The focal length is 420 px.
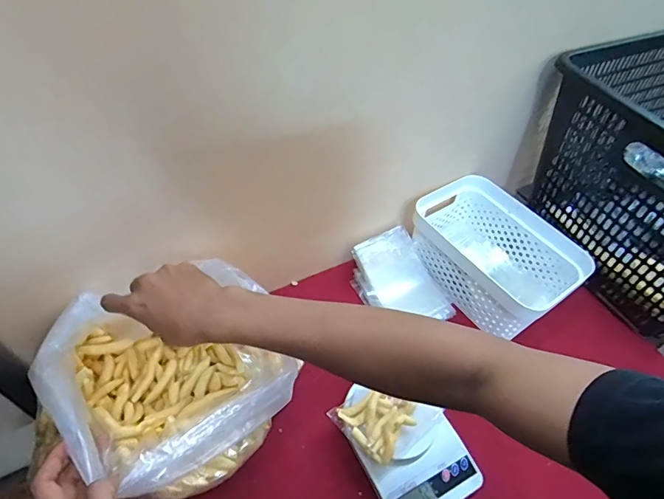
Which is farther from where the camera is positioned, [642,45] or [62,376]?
[642,45]

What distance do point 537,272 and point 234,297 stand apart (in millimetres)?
556

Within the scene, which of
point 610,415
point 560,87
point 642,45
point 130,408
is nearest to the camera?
point 610,415

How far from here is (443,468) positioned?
0.528m

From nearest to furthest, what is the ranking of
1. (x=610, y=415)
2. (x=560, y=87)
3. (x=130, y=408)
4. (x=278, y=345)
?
1. (x=610, y=415)
2. (x=278, y=345)
3. (x=130, y=408)
4. (x=560, y=87)

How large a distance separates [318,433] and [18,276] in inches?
15.45

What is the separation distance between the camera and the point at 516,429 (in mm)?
299

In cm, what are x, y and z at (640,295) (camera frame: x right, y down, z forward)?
(48.9, 7.3, 66.3)

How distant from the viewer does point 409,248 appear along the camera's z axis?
2.319 feet

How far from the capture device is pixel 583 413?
0.877 ft

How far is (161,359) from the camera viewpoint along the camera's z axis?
0.495 meters

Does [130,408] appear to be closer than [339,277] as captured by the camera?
Yes

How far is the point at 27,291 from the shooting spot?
45.0cm

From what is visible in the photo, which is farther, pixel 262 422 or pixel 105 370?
pixel 105 370

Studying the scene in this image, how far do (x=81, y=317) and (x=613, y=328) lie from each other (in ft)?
2.571

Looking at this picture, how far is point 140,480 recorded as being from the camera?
0.353 m

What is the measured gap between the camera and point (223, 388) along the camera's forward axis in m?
0.434

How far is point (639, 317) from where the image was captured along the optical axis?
694 millimetres

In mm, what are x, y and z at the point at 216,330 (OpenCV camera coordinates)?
(-106, 74, 383)

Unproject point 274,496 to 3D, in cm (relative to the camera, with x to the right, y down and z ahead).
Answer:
(-6.8, 29.5, 50.0)

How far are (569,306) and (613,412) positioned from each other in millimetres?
489

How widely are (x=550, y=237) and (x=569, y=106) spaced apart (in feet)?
0.666

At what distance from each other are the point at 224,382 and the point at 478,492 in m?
0.347
